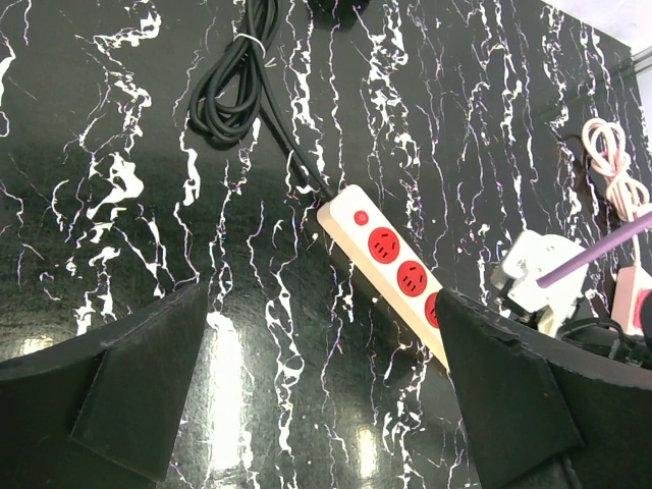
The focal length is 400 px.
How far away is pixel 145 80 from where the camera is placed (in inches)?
13.64

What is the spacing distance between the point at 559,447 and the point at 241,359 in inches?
11.67

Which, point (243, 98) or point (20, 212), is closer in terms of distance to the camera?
point (20, 212)

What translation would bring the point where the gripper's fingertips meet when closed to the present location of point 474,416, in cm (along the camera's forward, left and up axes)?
(-3.6, -4.4, -2.9)

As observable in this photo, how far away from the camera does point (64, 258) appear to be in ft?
0.970

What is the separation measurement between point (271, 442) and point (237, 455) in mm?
30

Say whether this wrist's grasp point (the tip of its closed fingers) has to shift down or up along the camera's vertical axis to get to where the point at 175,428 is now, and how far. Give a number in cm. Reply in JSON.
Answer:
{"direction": "down", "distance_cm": 3.6}

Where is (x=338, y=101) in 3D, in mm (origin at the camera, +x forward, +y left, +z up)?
(436, -12, 161)

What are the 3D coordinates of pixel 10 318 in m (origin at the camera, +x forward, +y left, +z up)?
(0.275, 0.222, -0.049)

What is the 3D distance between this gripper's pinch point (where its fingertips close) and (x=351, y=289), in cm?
25.2

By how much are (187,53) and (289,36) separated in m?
0.115

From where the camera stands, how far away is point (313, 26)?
1.442 ft

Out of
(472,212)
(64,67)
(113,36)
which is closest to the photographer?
(64,67)

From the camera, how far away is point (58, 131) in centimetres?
30.9

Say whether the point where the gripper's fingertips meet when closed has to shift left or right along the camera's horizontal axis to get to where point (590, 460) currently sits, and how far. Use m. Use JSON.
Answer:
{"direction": "right", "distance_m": 0.047}

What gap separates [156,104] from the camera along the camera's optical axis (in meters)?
0.347

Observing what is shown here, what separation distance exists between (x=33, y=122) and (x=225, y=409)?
27.1 centimetres

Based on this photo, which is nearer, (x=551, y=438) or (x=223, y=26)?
(x=551, y=438)

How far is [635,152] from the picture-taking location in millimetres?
710

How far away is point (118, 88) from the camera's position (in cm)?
33.5

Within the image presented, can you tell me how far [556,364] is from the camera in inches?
3.10

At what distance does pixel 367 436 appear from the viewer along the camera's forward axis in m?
0.377

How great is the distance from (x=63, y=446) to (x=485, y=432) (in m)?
0.097

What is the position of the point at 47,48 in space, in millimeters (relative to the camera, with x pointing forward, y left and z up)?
(317, 226, 161)

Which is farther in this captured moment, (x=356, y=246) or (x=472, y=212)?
(x=472, y=212)

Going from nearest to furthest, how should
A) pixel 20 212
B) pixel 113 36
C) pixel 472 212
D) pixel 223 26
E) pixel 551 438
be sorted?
1. pixel 551 438
2. pixel 20 212
3. pixel 113 36
4. pixel 223 26
5. pixel 472 212
